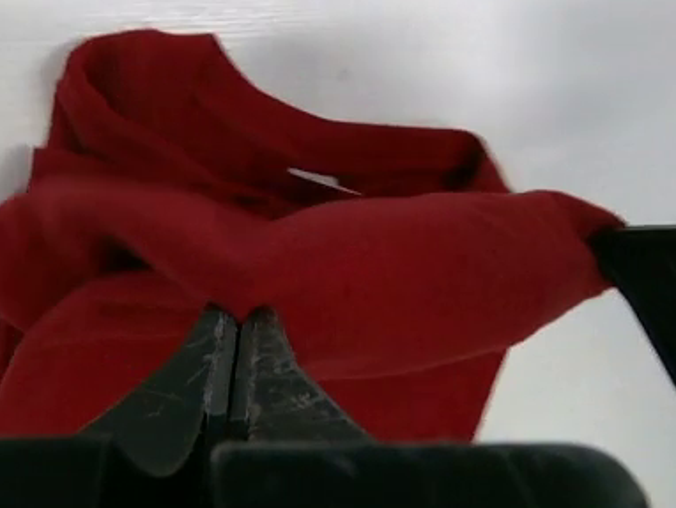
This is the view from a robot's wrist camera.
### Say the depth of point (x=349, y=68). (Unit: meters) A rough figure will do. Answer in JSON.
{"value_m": 0.31}

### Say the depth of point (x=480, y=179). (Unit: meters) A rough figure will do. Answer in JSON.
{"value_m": 0.32}

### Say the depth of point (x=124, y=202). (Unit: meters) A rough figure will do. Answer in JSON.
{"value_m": 0.21}

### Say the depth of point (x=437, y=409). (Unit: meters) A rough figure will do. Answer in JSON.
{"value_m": 0.34}

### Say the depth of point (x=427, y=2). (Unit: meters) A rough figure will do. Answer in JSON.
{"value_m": 0.33}

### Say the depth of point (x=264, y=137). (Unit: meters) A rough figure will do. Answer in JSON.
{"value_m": 0.28}

